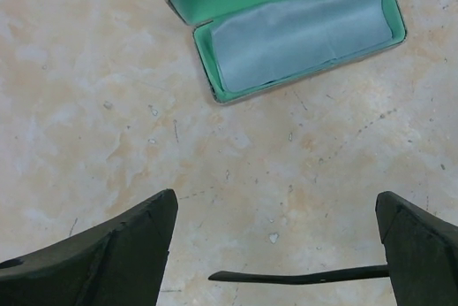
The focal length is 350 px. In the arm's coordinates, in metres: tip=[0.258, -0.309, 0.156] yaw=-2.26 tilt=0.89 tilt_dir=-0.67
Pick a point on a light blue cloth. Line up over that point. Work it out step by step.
Light blue cloth: at (282, 40)
Where the gripper would land: (283, 182)
Error right in the image ≈ 0.000 m
Error up in the image ≈ 0.114 m
Image right, in the arm's axes = (cos(yaw), sin(yaw)) = (cos(-2.26), sin(-2.26)) = (-0.636, -0.772)
Image up, in the arm's axes = (-sin(yaw), cos(yaw)) = (0.772, -0.636)
Move = error right × image right + error up × image up = 0.000 × (-0.636, -0.772) + 0.114 × (0.772, -0.636) = (0.088, -0.073) m
New position = tip + move = (0.258, -0.309) + (0.088, -0.073) = (0.346, -0.382) m
Distance to move = √(0.088² + (-0.073)²) = 0.114 m
Lined up to begin with (within 0.02 m)? 0.114 ≥ 0.02, so no
